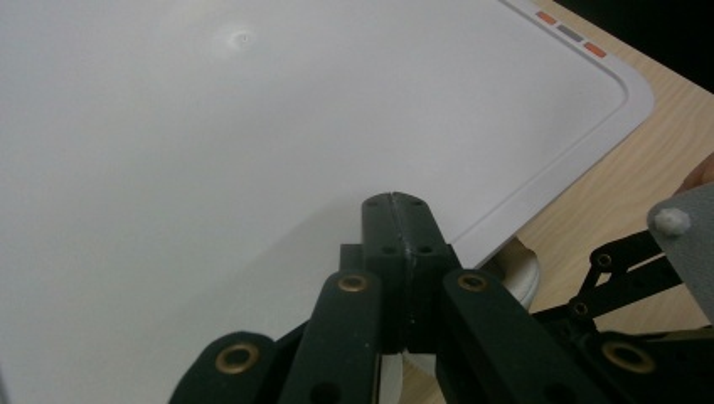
Seen from the camera, the surface at column 103, row 192 lies at a depth of 12 cm.
The surface at column 580, row 64 is at a depth of 16 cm.
Measured from the camera, the lid located at column 211, row 127 is 14 cm away.
The vector from the surface at column 152, row 261 to the lid located at column 211, row 127 has a length of 5 cm.
